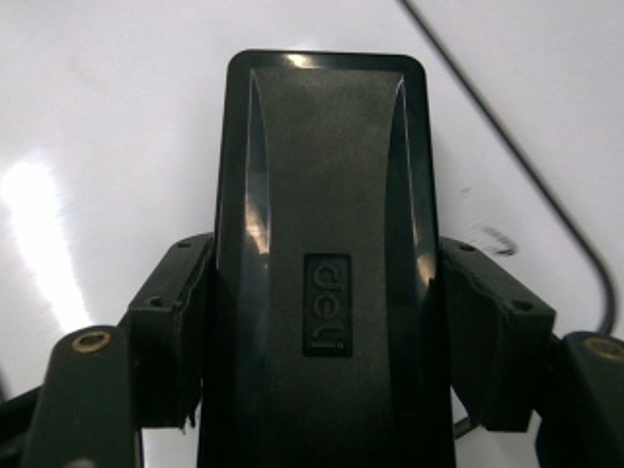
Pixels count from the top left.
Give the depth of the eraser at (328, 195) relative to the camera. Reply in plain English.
It's 3.3 inches away.

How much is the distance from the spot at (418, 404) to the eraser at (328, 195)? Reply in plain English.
It's about 1.6 inches.

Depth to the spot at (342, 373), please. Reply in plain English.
Looks like 2.9 inches.

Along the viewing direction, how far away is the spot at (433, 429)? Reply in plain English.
The spot at (433, 429) sits about 2.9 inches away.

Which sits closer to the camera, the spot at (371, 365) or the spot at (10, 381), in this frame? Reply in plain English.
The spot at (371, 365) is in front.

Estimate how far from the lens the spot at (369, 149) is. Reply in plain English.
About 3.4 inches from the camera.

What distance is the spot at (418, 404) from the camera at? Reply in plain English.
The camera is 2.9 inches from the spot at (418, 404).

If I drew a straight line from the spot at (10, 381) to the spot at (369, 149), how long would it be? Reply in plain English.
roughly 4.2 inches

